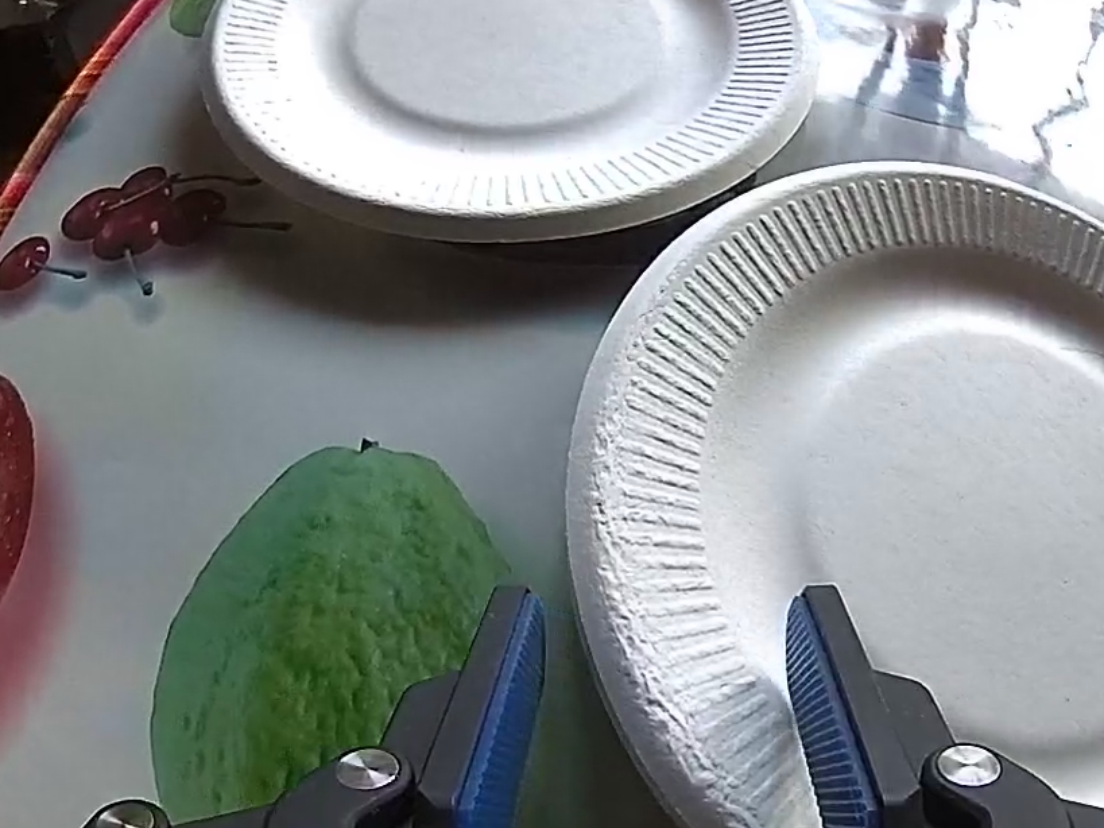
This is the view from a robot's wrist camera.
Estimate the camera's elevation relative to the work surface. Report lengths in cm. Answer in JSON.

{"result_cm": 14.3}

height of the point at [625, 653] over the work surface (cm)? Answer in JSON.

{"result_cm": 2.3}

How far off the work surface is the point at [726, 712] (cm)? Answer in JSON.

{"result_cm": 2.1}

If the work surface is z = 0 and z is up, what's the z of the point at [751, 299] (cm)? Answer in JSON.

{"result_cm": 1.8}

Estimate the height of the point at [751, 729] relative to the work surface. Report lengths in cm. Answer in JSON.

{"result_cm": 2.0}

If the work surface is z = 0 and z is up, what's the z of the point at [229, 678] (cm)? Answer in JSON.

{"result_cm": 0.0}

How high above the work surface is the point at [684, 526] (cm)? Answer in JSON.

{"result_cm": 1.8}

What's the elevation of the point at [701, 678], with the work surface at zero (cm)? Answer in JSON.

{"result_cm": 2.1}

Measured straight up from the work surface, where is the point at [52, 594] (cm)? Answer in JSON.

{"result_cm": 0.0}

